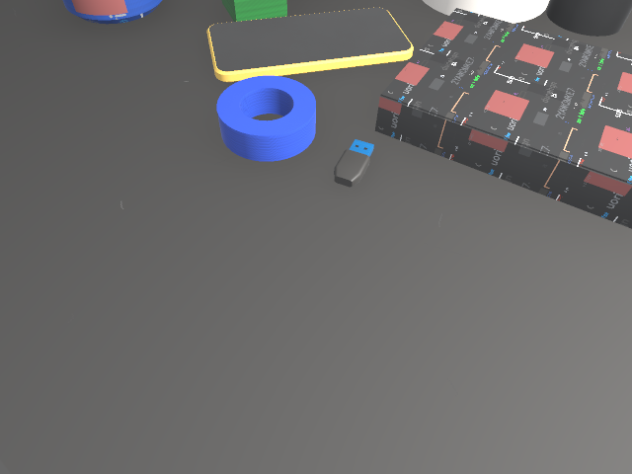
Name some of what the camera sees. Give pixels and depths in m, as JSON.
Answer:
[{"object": "phone", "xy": [306, 43], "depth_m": 0.333}, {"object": "plug", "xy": [353, 163], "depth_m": 0.256}]

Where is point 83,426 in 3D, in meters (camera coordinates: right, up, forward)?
(-0.088, -0.072, 0.175)

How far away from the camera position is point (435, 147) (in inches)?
10.66

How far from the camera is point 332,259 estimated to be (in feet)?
0.74

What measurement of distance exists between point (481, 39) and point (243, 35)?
0.17 metres

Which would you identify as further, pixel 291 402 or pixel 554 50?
pixel 554 50

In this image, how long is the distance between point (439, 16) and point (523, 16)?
6.7 cm

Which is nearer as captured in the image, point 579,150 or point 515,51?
point 579,150

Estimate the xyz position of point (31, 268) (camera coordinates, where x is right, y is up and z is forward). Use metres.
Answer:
(-0.136, -0.015, 0.219)

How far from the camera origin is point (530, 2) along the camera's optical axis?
0.36 metres

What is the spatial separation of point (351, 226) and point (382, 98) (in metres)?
0.08

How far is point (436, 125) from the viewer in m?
0.26

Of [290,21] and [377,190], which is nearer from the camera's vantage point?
[377,190]

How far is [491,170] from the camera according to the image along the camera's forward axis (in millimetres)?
261

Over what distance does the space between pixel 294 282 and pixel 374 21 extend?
0.790 feet

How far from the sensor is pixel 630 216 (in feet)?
0.78

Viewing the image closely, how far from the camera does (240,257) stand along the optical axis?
0.23m

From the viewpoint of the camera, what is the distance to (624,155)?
237 millimetres
